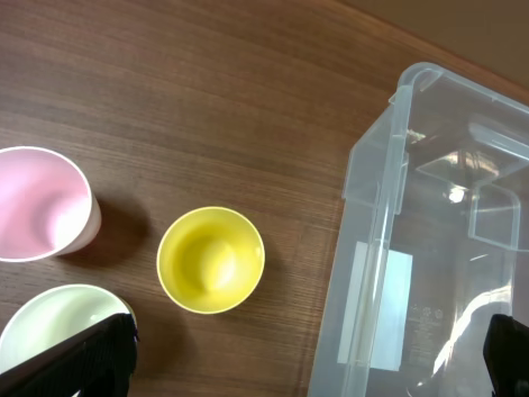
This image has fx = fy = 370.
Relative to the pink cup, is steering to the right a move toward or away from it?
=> Away from.
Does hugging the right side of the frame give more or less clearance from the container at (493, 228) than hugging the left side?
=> Less.
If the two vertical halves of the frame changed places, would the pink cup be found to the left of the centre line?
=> No.
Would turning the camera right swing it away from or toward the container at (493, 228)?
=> Toward.
